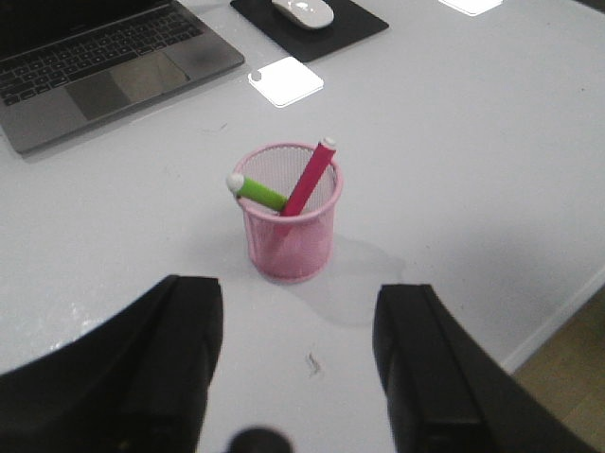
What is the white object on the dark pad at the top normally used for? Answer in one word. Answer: Pointing
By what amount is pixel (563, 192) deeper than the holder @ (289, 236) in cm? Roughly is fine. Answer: 12 centimetres
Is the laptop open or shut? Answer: It is open
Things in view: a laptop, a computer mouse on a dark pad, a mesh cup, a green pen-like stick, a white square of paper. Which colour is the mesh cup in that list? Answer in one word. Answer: Pink
